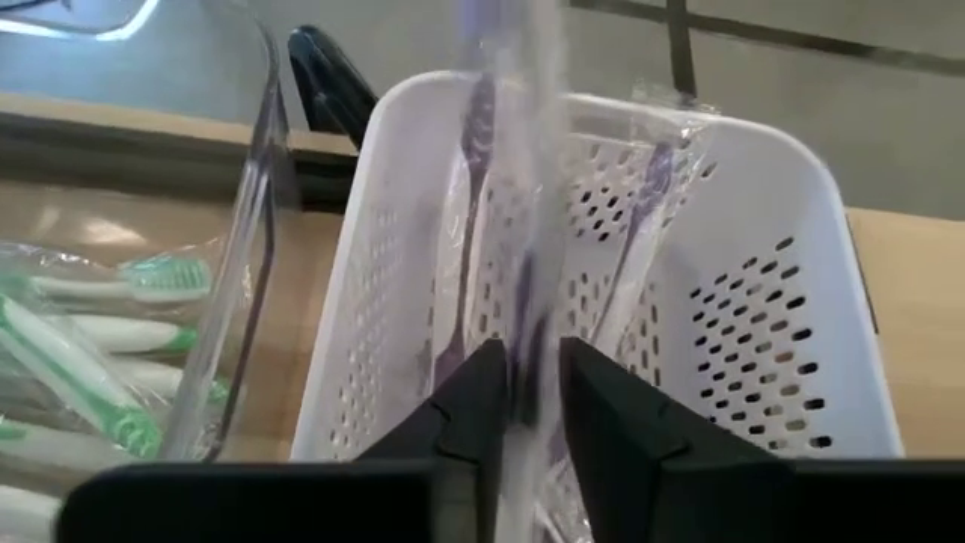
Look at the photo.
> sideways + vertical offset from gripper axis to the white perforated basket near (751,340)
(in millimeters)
It's 85 mm right and 31 mm down.
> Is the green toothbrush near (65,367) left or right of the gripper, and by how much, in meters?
My estimate is 0.150 m left.
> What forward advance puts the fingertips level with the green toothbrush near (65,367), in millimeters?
The green toothbrush near (65,367): 40 mm.
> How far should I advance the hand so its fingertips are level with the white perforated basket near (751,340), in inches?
Roughly 2.5 in.
